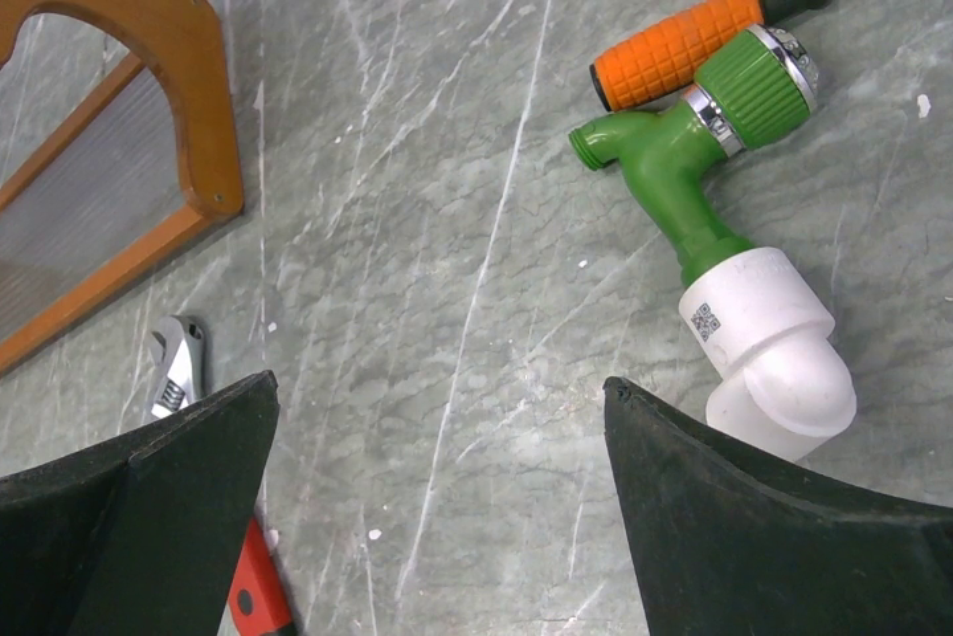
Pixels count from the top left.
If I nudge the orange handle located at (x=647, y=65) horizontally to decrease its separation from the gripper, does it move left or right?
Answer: left
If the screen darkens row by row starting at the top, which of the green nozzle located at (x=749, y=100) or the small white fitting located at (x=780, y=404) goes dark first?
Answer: the green nozzle
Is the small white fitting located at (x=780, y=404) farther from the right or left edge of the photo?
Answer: left
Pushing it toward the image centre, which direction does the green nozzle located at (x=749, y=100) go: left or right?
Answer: left
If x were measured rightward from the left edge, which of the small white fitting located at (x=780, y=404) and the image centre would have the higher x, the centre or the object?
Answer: the object
